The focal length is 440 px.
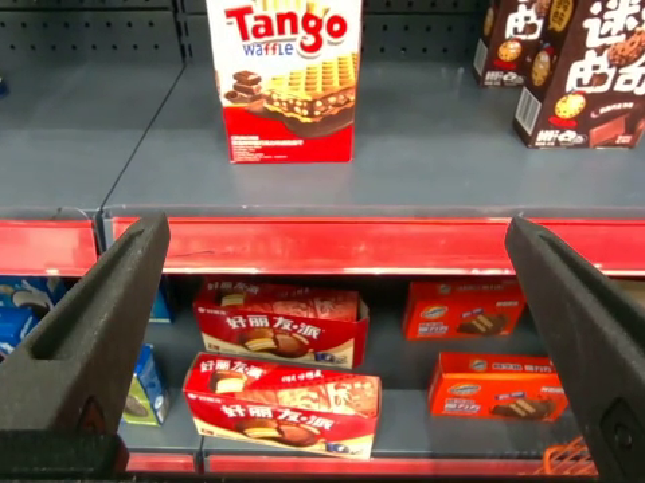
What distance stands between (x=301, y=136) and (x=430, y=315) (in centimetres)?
43.8

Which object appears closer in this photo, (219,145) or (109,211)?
(109,211)

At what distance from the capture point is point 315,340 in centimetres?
62.2

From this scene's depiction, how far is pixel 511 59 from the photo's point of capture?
0.43m

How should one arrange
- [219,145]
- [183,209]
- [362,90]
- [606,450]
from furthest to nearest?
1. [362,90]
2. [219,145]
3. [183,209]
4. [606,450]

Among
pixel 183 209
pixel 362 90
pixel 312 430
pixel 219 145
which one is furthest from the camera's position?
pixel 312 430

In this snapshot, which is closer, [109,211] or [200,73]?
[109,211]

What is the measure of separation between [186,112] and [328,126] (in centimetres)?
16.7

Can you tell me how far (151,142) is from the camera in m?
0.37

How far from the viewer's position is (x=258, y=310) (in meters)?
0.61

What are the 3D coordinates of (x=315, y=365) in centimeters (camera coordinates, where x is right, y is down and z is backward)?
(-1.2, 18.6, -65.7)

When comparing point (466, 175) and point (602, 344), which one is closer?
point (602, 344)

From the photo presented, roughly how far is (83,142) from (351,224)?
0.824 feet

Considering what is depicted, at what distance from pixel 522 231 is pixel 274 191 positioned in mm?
219

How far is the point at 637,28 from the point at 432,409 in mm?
493

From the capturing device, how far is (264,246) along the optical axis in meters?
0.30

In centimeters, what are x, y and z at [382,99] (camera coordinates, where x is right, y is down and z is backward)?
(5.8, -13.9, -43.0)

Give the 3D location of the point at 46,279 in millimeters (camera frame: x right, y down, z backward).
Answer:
(-416, 58, -644)

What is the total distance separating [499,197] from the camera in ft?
1.02

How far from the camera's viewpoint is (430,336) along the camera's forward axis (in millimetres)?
706

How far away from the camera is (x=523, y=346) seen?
27.45 inches

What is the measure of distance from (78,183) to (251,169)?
134 millimetres

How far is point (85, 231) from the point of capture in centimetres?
30.4
